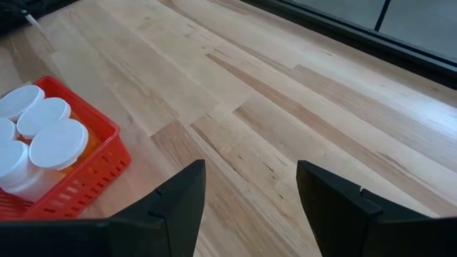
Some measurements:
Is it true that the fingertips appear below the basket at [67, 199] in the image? No.
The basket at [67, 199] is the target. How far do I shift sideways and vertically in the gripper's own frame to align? 15.1 centimetres left, then 6.9 centimetres down.
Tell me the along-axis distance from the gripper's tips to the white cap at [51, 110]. Around 11.3 centimetres.
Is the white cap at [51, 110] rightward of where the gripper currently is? No.
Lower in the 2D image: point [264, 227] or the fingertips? Point [264, 227].
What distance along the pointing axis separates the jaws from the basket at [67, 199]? Around 6.6 centimetres.
